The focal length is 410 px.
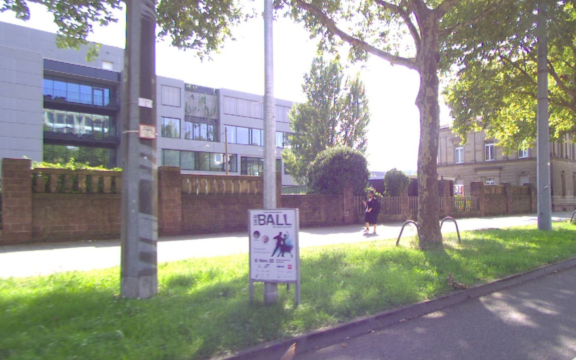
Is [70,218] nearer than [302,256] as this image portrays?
No

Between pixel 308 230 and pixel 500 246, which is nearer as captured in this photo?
pixel 500 246

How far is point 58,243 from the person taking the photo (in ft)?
41.7

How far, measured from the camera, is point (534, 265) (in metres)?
7.41

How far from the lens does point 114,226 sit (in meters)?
14.5

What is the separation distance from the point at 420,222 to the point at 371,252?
2666 mm

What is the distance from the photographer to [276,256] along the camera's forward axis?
9134 mm

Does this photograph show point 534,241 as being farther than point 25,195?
No

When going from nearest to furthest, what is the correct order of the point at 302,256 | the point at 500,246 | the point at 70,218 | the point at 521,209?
the point at 302,256 < the point at 500,246 < the point at 70,218 < the point at 521,209

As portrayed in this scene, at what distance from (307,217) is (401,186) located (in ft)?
23.9

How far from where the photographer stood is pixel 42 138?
151 ft

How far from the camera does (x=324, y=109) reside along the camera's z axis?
125 ft

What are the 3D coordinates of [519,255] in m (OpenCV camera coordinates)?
(4.94, 1.54, 8.44)

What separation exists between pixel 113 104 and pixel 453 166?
4063 centimetres

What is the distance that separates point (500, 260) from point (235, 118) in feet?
169

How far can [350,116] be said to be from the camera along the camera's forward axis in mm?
36542

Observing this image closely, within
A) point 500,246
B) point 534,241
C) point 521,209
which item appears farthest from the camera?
point 521,209

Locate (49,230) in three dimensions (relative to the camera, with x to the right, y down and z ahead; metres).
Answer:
(-7.43, 1.52, 13.33)

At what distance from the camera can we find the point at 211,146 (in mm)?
54485

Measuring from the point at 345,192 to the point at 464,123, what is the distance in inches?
423

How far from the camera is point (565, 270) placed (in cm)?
770

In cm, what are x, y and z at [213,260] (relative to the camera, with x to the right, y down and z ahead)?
(-158, 164, 885)

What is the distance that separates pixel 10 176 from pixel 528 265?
45.5ft
